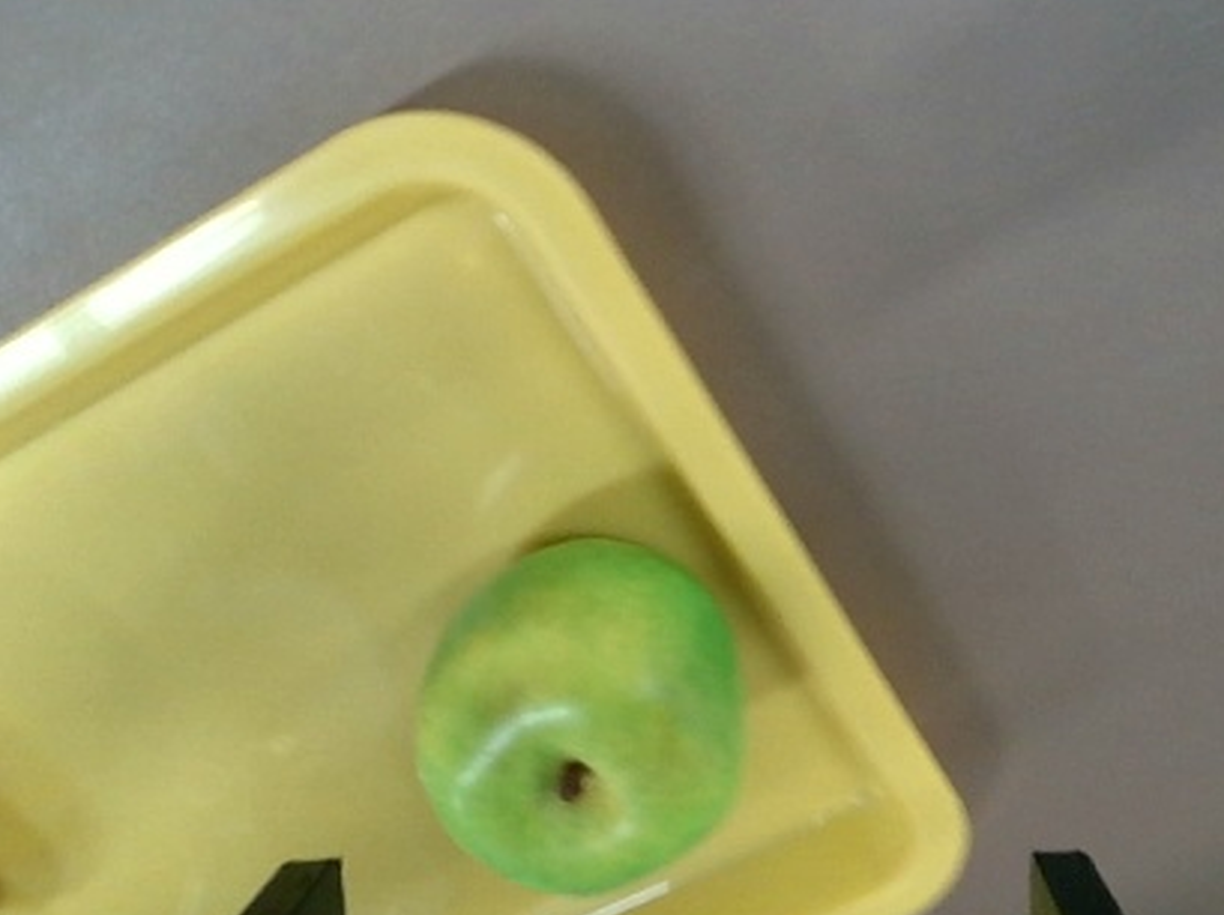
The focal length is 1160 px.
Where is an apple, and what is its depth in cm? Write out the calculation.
Location: (585, 707)
Edge pixels: (580, 539), (580, 892)
Size in the image = 892 − 539 = 353 px
Actual size ≈ 8.5 cm
Distance = focal length × actual size / size in the image = 1160 × 8.5 / 353 = 27.9 cm
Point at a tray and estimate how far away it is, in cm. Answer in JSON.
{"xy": [139, 578], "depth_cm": 30.5}
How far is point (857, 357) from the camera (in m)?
0.29
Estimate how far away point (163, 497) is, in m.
0.29
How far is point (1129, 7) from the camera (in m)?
0.26
